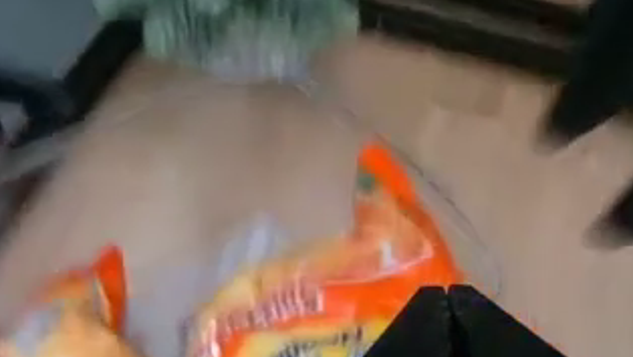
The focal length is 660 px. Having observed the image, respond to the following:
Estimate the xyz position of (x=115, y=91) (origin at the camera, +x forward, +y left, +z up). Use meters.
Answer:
(0.424, 0.124, 0.054)

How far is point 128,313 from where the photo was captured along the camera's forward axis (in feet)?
1.09

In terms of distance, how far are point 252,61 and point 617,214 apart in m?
0.26

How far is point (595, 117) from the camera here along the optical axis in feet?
0.69

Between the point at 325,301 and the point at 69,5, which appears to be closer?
the point at 325,301

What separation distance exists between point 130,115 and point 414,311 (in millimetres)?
350

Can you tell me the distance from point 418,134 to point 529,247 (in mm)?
103

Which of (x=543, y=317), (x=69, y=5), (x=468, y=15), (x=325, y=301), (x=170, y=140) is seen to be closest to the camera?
(x=325, y=301)

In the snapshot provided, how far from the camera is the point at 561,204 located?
392mm

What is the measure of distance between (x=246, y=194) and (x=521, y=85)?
21.4 centimetres

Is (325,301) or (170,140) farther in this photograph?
(170,140)

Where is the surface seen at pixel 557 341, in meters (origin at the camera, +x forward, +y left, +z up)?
(0.335, -0.129, -0.087)

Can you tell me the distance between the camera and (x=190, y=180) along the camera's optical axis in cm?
38.6

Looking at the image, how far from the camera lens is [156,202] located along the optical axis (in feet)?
1.23

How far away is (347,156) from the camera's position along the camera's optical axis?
1.334 feet

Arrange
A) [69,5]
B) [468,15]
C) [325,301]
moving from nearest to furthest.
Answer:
1. [325,301]
2. [468,15]
3. [69,5]

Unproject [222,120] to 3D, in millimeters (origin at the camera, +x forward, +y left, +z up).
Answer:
(417, 57, 36)

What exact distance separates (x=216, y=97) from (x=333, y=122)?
7.7 centimetres

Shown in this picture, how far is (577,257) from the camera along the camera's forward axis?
0.37 metres

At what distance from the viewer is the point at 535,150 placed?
41.9 cm

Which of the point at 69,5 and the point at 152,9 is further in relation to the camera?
the point at 69,5

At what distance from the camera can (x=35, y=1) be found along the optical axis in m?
1.76

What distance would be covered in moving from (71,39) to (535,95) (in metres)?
1.48
